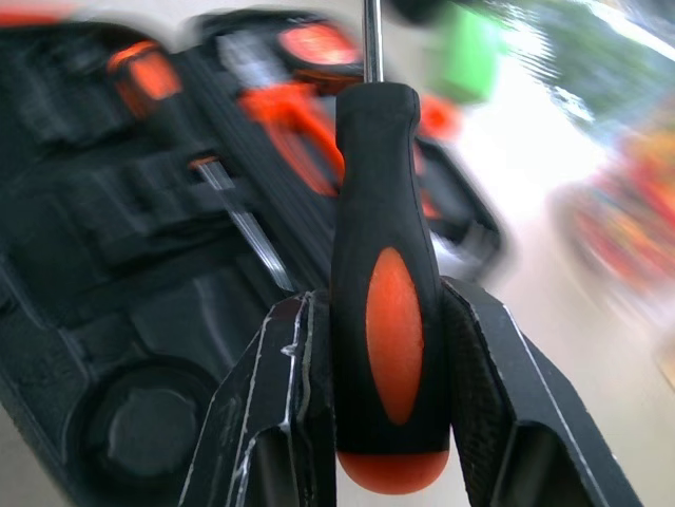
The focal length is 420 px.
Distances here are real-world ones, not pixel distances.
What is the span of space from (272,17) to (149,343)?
218 millimetres

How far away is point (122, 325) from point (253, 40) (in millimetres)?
187

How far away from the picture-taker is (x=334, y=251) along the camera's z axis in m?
0.09

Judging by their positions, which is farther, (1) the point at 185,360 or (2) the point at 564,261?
(2) the point at 564,261

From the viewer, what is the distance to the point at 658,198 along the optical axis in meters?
0.30

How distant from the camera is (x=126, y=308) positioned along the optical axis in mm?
174

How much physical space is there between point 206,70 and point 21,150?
10.2 cm

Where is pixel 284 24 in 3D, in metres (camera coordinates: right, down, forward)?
(-0.031, -0.152, 0.270)

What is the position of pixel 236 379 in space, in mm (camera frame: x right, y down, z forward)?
(-15, 19, 65)

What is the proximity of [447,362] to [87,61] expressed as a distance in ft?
0.76

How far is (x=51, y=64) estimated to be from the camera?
20.1cm

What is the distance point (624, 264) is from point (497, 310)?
0.33m

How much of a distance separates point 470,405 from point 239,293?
0.14 m

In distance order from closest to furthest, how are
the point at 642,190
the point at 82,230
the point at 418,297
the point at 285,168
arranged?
the point at 418,297 < the point at 82,230 < the point at 285,168 < the point at 642,190

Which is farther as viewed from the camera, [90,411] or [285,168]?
[285,168]

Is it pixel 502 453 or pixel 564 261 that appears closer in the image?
pixel 502 453

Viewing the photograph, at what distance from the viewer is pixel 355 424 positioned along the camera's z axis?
0.248 ft

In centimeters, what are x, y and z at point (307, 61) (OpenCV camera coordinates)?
(-1.5, -12.5, 26.4)

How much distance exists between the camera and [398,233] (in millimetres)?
84

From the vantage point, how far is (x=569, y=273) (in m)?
0.34

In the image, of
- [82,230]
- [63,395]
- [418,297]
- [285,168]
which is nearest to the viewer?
[418,297]

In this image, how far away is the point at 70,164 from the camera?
0.19 m

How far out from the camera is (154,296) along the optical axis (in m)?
0.18
